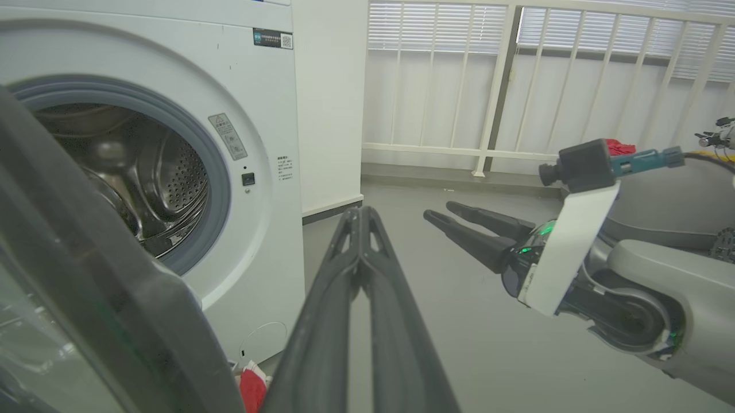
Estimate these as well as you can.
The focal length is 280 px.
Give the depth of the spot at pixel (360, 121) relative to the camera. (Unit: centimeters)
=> Around 136 cm.
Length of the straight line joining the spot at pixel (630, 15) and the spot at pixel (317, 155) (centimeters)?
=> They're about 192 cm apart.
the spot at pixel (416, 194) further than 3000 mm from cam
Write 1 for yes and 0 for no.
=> 0
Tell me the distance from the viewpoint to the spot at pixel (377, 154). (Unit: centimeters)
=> 215 cm, roughly.
